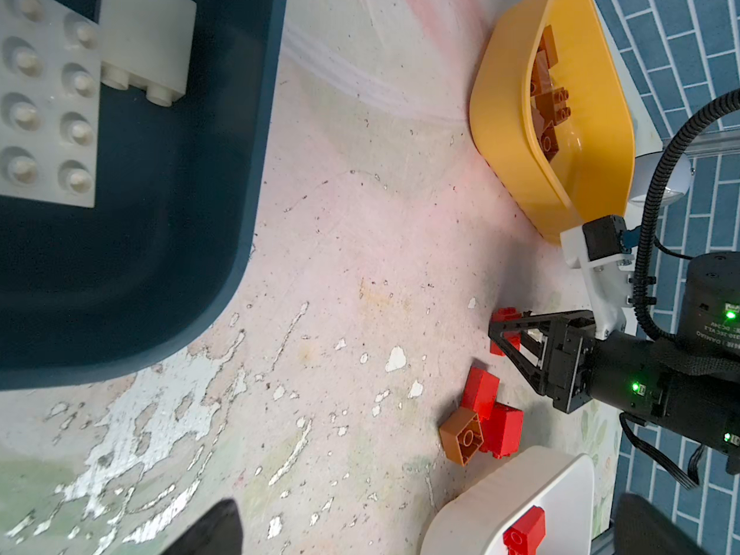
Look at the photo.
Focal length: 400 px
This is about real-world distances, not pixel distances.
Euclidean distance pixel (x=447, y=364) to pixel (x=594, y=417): 40.7 centimeters
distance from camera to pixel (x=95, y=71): 16.7 centimeters
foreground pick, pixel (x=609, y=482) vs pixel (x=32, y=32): pixel (x=32, y=32)
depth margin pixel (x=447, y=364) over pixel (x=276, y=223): 10.5 centimeters
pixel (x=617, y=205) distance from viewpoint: 41.8 centimeters
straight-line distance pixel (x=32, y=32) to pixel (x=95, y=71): 1.9 centimeters
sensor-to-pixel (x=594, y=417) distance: 59.0 centimeters
